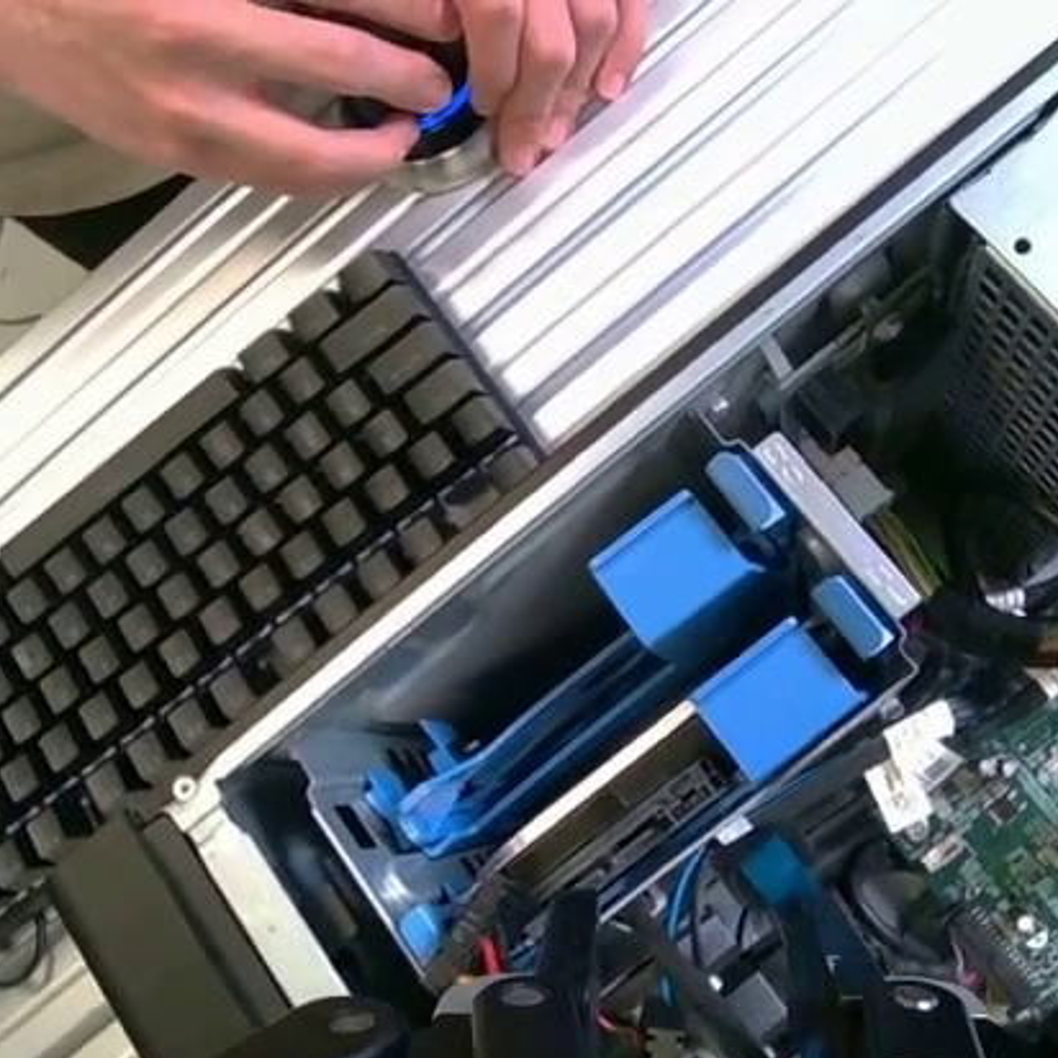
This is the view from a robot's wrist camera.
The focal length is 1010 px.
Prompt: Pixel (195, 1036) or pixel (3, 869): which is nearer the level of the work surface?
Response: pixel (3, 869)

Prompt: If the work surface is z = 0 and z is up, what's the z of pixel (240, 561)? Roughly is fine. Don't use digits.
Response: three centimetres

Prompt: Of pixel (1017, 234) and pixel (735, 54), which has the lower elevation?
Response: pixel (735, 54)

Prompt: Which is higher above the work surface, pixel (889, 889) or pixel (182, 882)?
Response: pixel (182, 882)

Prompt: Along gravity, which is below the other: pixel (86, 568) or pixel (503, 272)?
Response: pixel (503, 272)

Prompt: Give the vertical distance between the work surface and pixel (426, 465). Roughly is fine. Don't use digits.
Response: four centimetres

